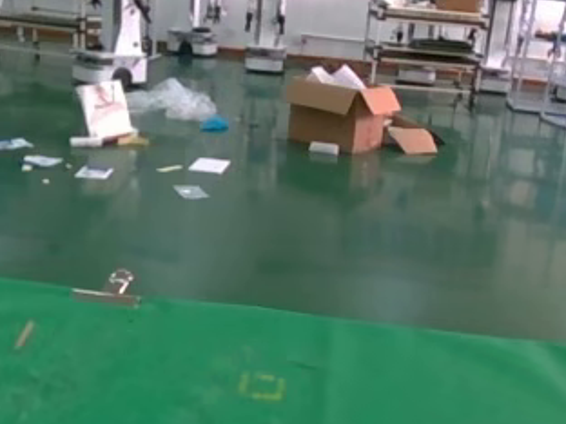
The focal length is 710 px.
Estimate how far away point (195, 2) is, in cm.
691.6
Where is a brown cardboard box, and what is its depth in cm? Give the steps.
Pixel: (334, 115)
Endpoints: (290, 111), (384, 122)
Size in the image = √((384 − 290)² + (122 − 111)²) = 95 px
Actual size ≈ 57.6 cm
Depth = focal length × actual size / size in the image = 710 × 57.6 / 95 = 430.5 cm
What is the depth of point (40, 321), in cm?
70.5
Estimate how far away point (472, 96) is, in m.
6.504
